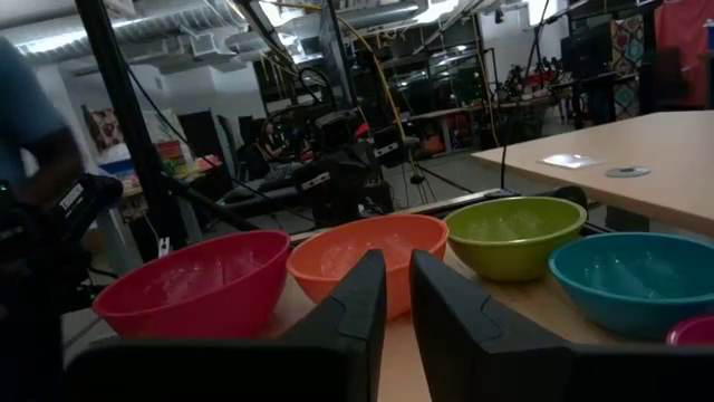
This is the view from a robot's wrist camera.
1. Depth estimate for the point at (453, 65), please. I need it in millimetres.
4924 millimetres
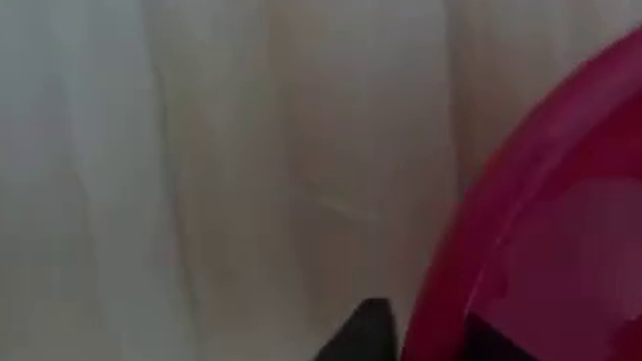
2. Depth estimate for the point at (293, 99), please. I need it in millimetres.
126 millimetres
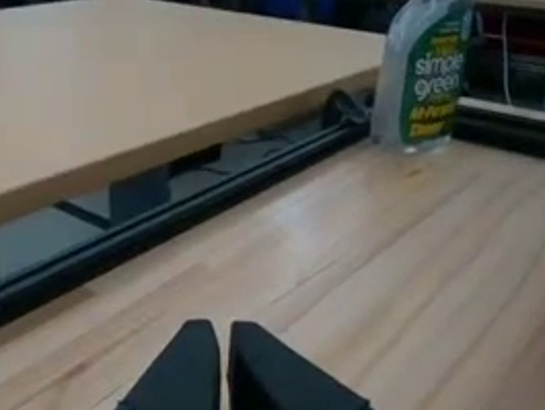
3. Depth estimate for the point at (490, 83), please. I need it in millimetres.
3989 millimetres
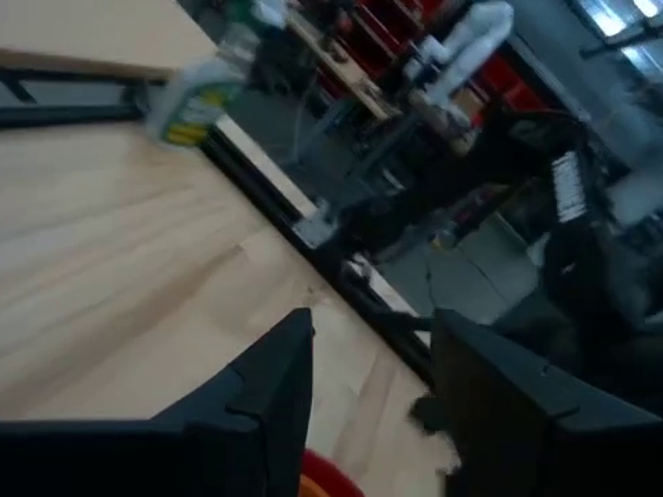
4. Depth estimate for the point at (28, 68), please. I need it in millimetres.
577 millimetres
